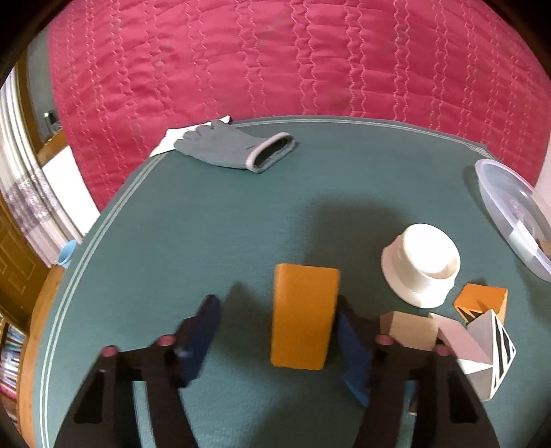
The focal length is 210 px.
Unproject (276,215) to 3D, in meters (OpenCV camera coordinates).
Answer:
(0.000, -0.022, 0.181)

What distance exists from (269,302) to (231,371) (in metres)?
0.050

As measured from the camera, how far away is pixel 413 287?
115mm

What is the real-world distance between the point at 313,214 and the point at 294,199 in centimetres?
2.7

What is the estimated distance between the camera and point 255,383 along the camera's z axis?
97 mm

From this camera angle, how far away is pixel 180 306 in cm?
13.2

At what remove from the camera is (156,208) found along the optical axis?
0.209 metres

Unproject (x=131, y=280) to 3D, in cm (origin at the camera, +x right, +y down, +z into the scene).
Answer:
(-12.4, 3.3, 14.8)

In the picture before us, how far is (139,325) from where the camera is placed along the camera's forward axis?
0.122 meters

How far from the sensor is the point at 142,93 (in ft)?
1.023

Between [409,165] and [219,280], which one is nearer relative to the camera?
[219,280]

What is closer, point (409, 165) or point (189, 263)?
point (189, 263)

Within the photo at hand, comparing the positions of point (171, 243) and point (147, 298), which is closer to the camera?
point (147, 298)

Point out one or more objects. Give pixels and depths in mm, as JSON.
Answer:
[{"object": "green table", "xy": [207, 224], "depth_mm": 182}, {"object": "white paper", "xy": [169, 141], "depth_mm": 337}]

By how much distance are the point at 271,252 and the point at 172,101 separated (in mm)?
415

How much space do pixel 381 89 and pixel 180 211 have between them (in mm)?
423

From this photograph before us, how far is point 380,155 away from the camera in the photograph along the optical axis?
0.241m

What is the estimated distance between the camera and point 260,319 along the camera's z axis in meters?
0.123
